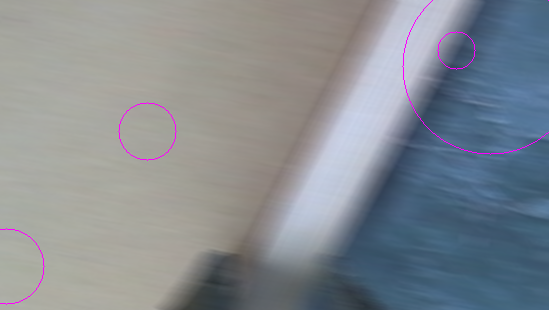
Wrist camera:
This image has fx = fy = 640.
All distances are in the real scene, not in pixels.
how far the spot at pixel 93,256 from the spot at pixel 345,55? About 0.080 metres.
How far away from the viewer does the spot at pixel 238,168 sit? About 0.157 metres.
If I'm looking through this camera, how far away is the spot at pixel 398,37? About 0.144 metres.
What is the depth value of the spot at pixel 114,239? About 0.162 metres.
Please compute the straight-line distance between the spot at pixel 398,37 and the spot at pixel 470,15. About 0.022 metres.
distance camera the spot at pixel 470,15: About 0.153 metres.
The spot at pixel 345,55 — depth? About 0.151 metres.
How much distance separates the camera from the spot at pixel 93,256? About 0.163 metres.
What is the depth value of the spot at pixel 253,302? About 0.156 metres.
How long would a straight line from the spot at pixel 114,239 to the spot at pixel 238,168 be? About 0.037 metres.
